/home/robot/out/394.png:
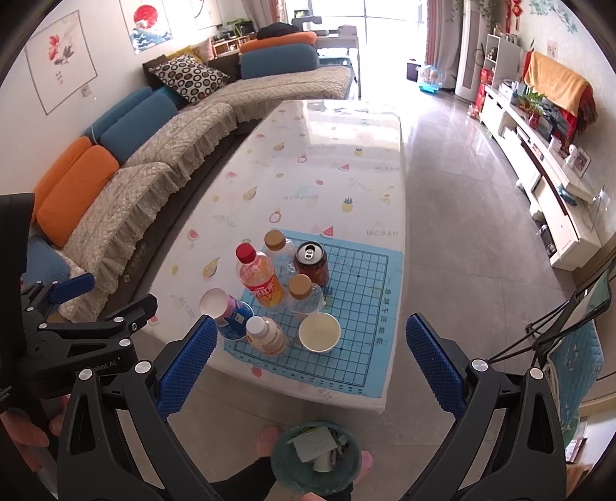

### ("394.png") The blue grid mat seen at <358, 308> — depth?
19.8 inches

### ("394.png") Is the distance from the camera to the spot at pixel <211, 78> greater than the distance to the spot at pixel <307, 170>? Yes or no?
yes

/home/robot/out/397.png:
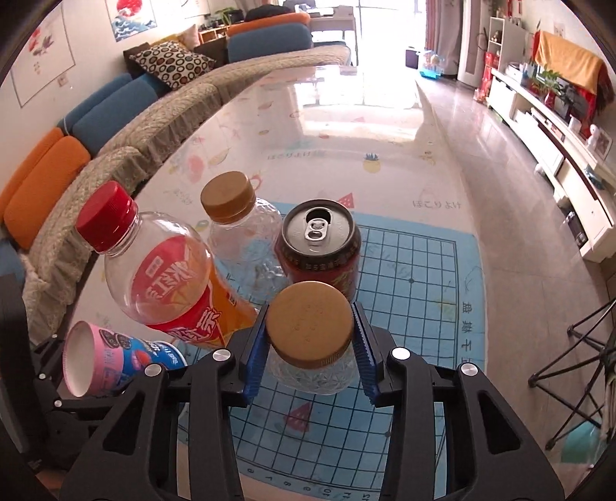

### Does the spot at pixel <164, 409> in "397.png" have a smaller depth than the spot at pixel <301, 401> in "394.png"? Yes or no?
yes

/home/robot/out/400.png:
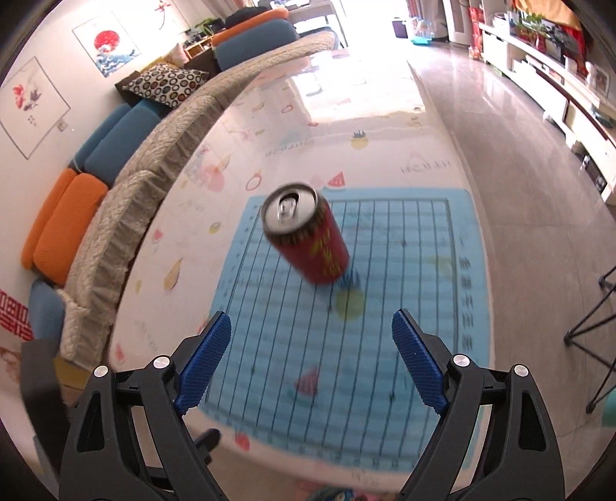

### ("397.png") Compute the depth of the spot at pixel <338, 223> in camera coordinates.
6.8 inches

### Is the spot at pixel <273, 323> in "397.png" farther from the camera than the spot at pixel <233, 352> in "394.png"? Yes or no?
no

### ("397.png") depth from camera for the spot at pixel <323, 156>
16.2 inches

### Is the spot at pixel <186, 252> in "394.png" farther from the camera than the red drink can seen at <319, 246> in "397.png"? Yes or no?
yes

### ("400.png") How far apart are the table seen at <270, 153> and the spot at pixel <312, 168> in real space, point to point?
5.1 inches

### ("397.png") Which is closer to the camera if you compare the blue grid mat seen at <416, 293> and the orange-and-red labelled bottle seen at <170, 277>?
the orange-and-red labelled bottle

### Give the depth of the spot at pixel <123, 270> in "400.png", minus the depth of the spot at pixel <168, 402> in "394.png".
29.7 inches

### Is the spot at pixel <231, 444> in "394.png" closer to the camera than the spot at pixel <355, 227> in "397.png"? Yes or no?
no

